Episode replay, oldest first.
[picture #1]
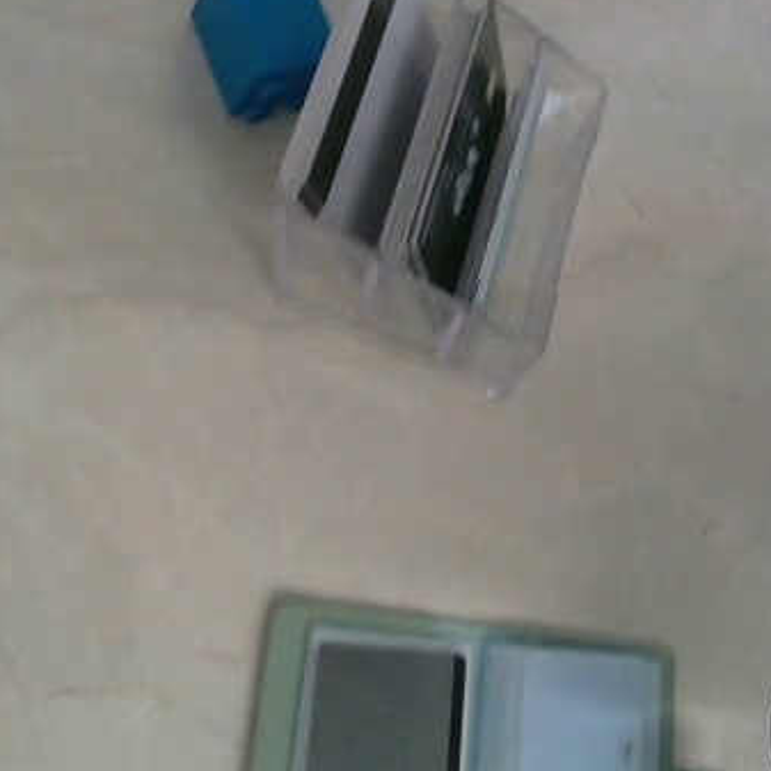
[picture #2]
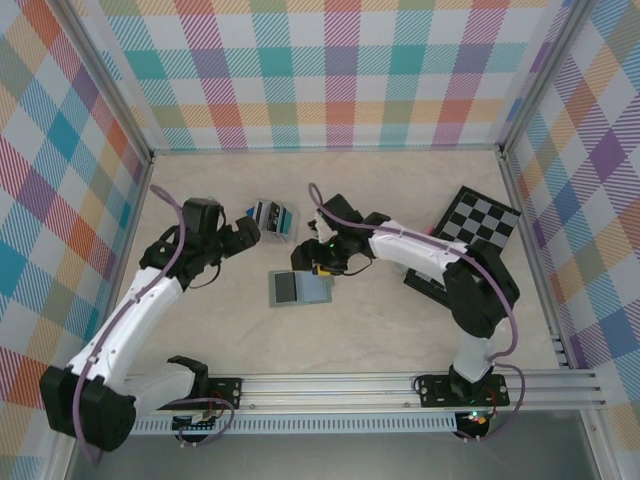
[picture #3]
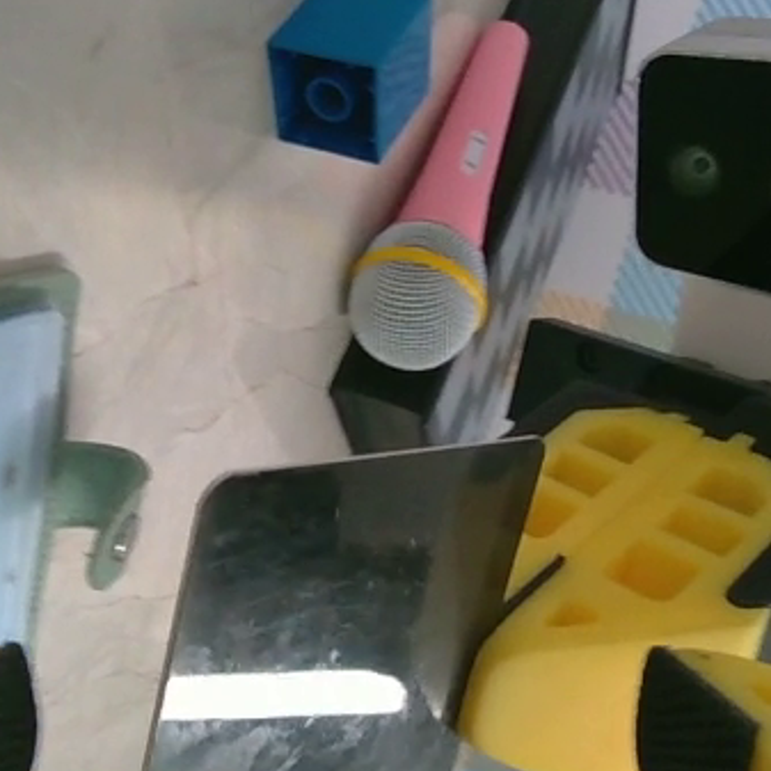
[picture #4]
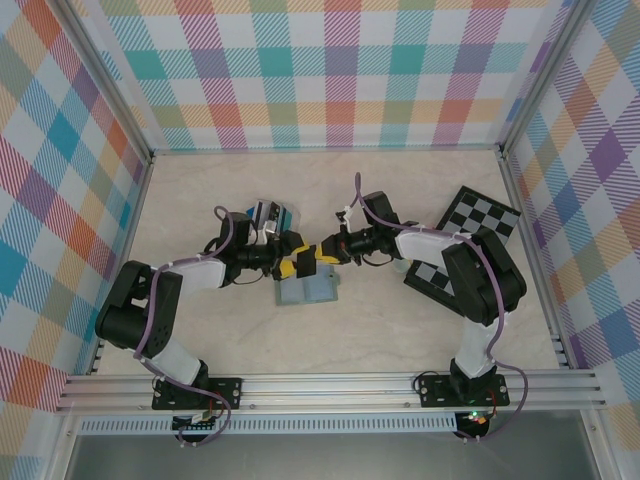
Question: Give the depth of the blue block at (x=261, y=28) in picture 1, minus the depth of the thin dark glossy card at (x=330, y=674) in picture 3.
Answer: 18.1 cm.

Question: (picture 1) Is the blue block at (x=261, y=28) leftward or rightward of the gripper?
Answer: Left.

